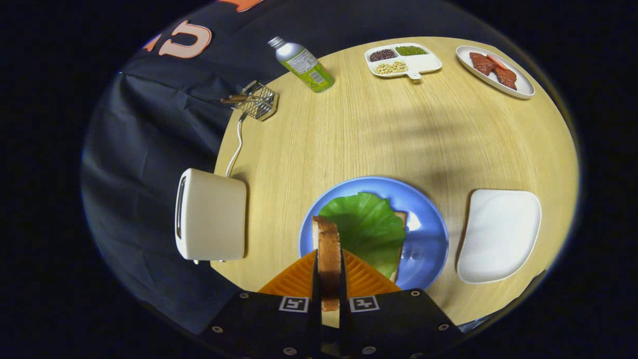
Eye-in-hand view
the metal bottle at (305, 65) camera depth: 27 cm
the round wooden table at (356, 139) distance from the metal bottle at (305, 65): 21 cm
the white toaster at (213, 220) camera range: 31 cm
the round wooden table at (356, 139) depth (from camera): 28 cm
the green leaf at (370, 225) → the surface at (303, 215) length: 14 cm
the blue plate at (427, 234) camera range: 17 cm
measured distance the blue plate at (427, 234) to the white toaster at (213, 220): 39 cm
